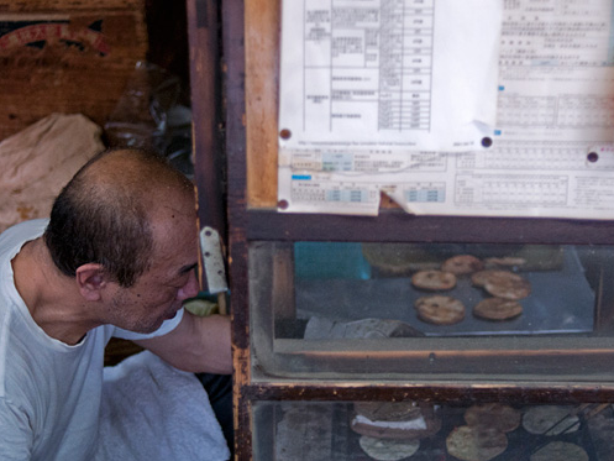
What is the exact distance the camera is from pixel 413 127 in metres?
1.01

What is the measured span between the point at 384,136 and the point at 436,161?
8 cm

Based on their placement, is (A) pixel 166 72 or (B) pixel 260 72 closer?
(B) pixel 260 72

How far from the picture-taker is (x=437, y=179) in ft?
3.38

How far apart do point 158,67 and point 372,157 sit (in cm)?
198

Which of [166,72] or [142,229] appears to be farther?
[166,72]

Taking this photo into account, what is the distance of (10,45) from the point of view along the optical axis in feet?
9.13

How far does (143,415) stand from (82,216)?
783 mm

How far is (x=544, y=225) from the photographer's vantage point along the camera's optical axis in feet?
3.43

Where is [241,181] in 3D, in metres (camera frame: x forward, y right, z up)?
(1.03, -0.09, 0.07)

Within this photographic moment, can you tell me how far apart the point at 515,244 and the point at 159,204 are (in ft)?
2.36

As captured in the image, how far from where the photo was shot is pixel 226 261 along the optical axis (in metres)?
1.11

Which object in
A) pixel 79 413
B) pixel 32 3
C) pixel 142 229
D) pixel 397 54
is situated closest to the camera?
pixel 397 54

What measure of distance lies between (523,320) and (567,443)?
0.21 metres

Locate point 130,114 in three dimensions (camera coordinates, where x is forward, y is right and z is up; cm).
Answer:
(285, -67, 44)

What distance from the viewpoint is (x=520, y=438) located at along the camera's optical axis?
122 centimetres

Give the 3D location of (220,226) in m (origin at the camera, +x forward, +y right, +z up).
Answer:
(1.08, -0.12, 0.01)

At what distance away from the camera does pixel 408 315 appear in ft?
4.16

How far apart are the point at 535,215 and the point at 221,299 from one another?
1430mm

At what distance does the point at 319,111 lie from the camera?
1.01 m

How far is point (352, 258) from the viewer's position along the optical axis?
3.99 feet

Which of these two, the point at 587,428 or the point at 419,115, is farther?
the point at 587,428

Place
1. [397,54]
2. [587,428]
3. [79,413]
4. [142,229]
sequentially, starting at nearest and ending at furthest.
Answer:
[397,54], [587,428], [142,229], [79,413]
